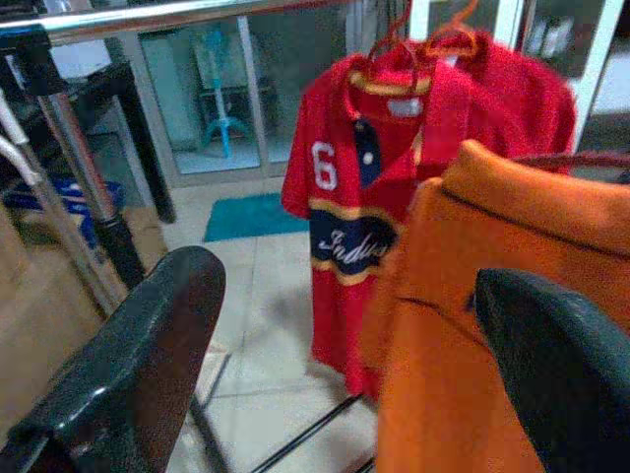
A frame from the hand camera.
Looking at this photo, what's the depth of the spot at pixel x=516, y=291? -> 8.6 centimeters, roughly.
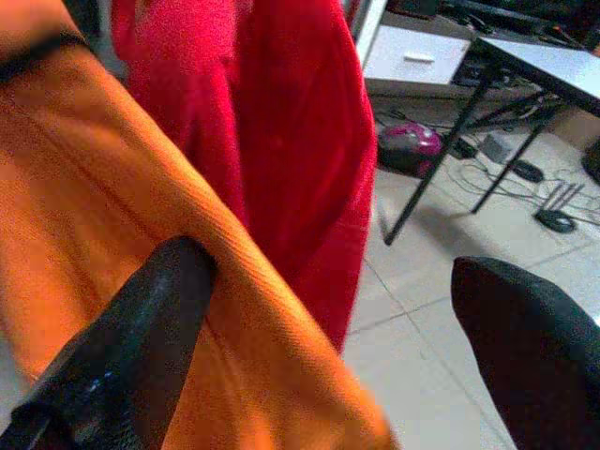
Looking at this photo, what's the depth of the spot at pixel x=159, y=341? -> 6.7 centimeters, roughly.
